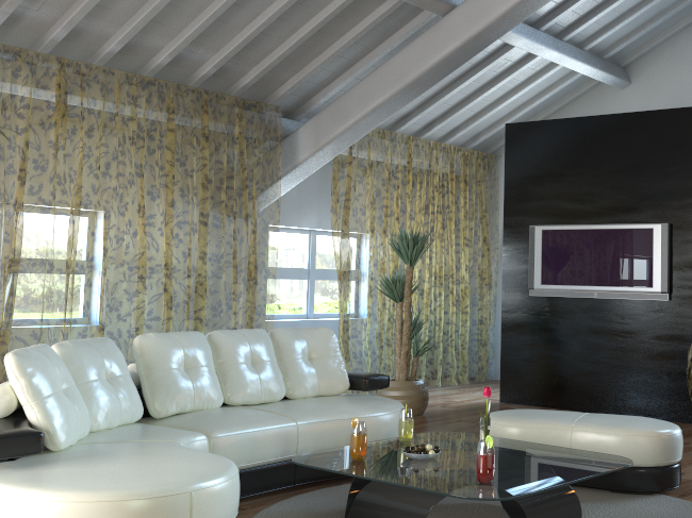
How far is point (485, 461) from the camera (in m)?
3.720
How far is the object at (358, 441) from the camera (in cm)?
416.3
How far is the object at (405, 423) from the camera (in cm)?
463.9
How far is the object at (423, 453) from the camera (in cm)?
425.6
